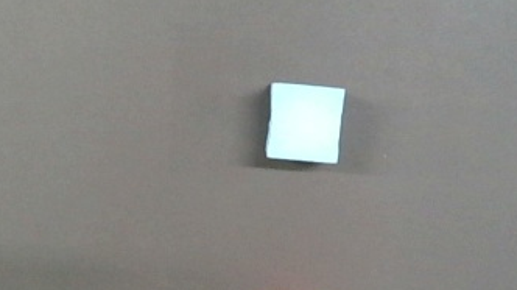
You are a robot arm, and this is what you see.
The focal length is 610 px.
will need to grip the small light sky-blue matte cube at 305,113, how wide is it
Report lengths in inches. 2.3 inches
